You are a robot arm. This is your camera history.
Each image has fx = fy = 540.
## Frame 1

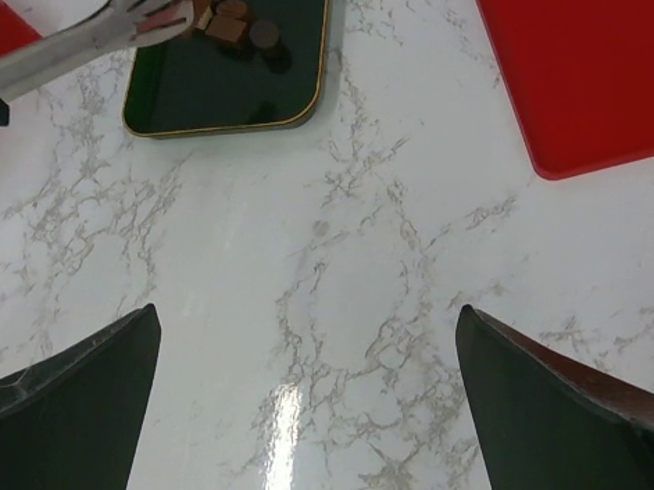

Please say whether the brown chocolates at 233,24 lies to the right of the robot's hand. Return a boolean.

False

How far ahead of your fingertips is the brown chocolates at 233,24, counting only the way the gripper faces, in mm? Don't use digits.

Three hundred seventy-eight millimetres

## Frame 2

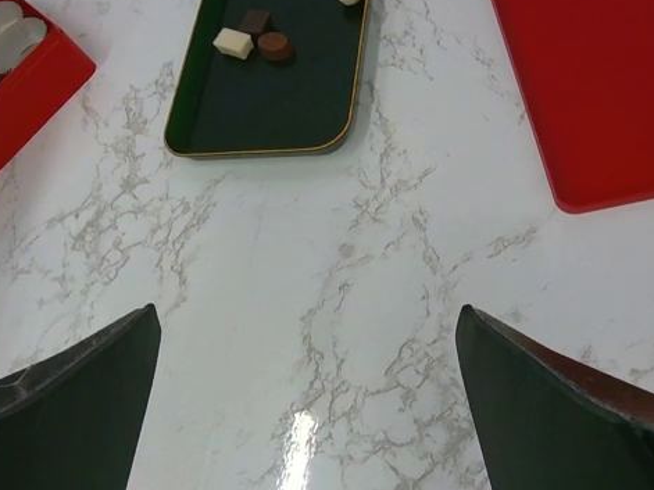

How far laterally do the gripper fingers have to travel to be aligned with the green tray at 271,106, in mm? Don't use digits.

Thirty-three millimetres left

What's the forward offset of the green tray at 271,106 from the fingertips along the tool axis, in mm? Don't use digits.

Three hundred forty-seven millimetres

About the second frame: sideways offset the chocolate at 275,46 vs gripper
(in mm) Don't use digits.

Twenty-nine millimetres left

